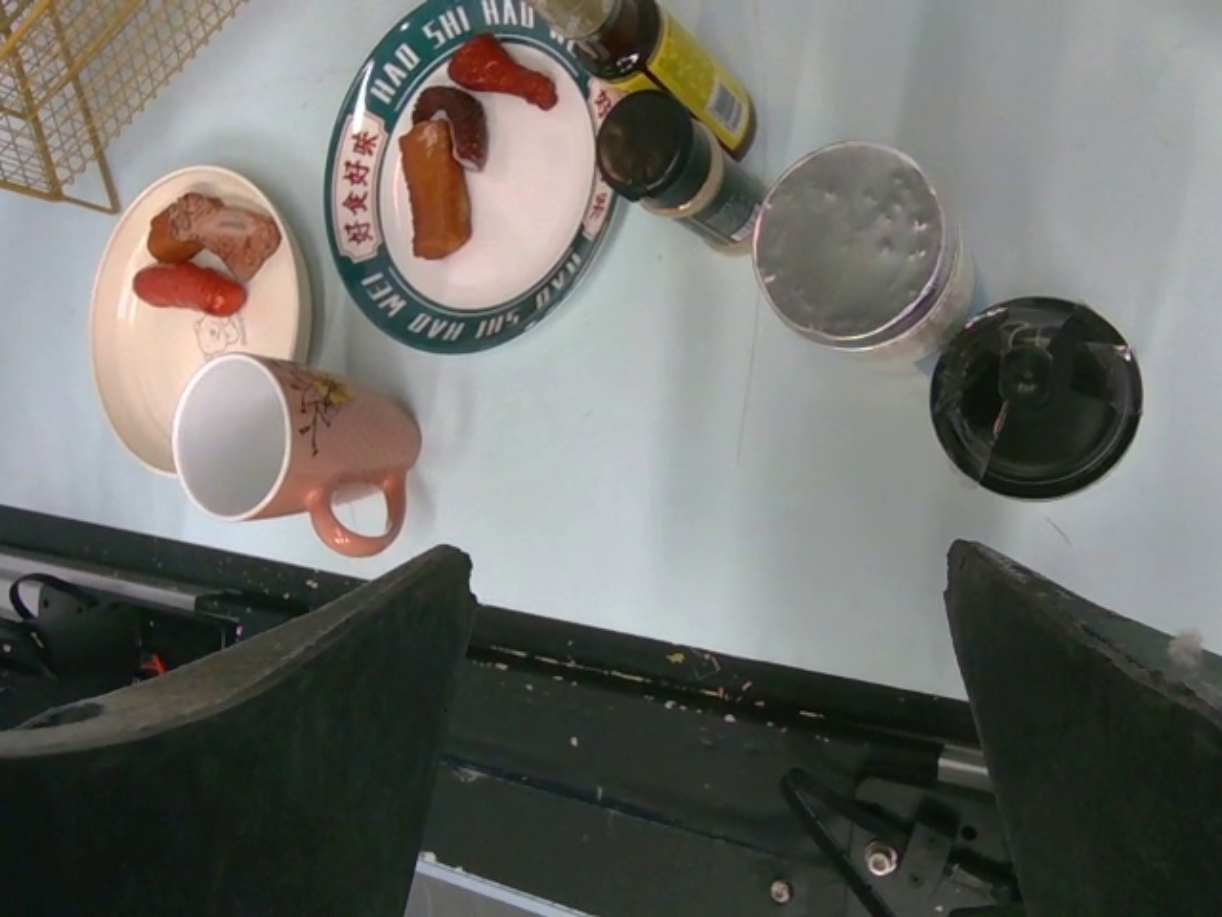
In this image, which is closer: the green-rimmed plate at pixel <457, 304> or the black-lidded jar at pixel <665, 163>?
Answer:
black-lidded jar
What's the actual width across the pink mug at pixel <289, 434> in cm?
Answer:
7.2
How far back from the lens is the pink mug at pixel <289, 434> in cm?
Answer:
37.9
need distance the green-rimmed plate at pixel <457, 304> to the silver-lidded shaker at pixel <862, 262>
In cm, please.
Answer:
29.6
